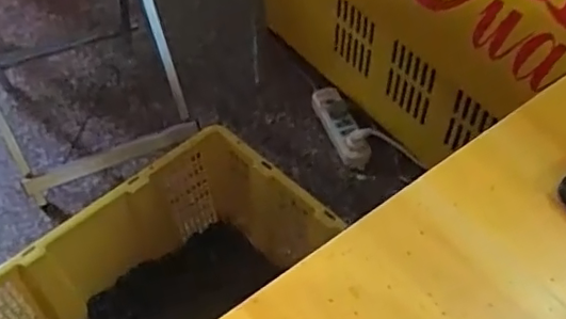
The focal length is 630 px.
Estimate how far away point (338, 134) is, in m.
1.221
